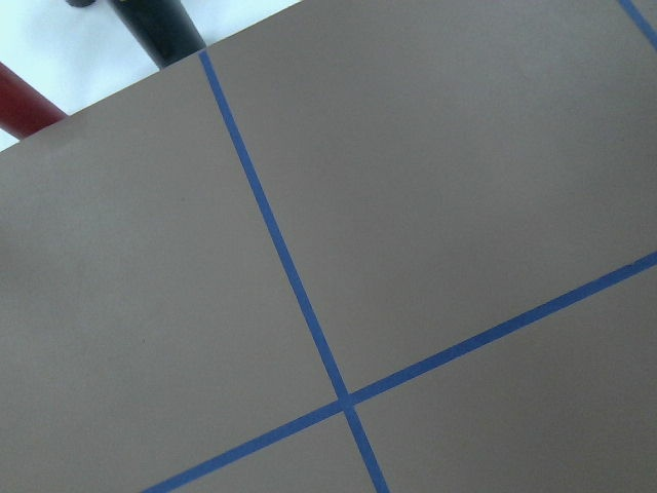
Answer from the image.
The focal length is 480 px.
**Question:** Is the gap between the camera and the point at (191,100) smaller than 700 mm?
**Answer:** yes

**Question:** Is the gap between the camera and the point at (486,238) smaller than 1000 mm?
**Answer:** yes

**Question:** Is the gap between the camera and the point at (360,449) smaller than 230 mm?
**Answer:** no

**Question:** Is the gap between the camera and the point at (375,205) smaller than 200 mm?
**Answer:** no

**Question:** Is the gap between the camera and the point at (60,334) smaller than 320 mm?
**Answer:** no

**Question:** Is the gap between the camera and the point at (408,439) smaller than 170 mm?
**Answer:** no

